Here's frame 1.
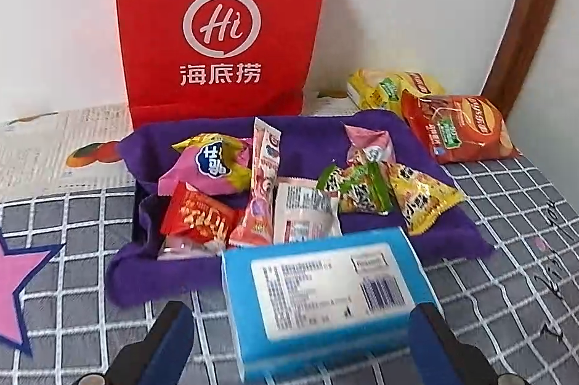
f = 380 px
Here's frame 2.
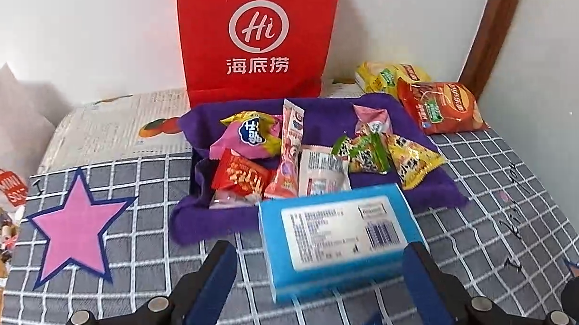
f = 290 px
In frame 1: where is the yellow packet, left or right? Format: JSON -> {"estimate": "right"}
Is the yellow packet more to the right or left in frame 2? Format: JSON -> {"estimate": "right"}
